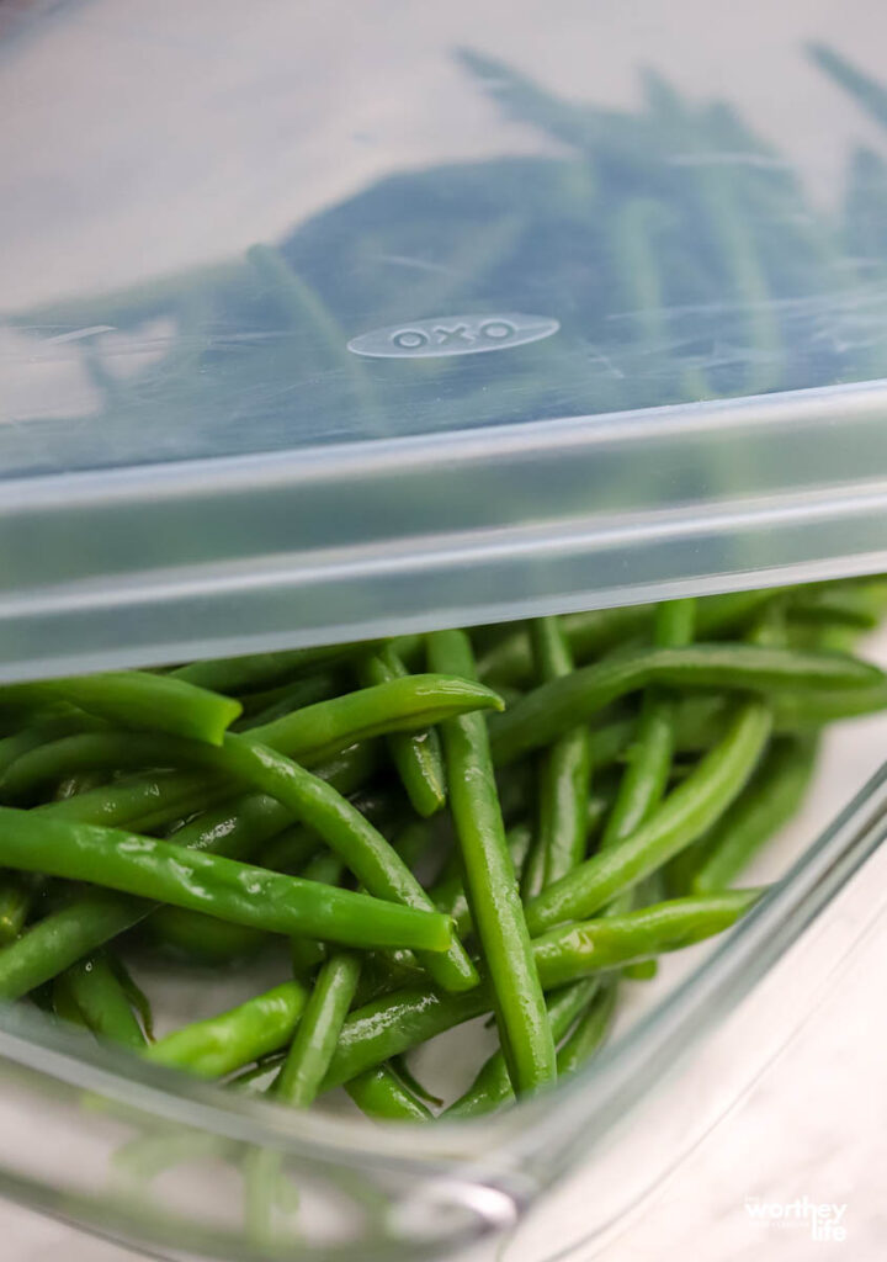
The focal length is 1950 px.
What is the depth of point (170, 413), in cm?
27.5
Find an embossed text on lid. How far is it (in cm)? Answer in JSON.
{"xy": [452, 334], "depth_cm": 29.6}
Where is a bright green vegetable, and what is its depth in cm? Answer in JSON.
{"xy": [493, 881], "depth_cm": 27.2}
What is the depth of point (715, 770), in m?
0.303
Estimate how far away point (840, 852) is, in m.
0.271
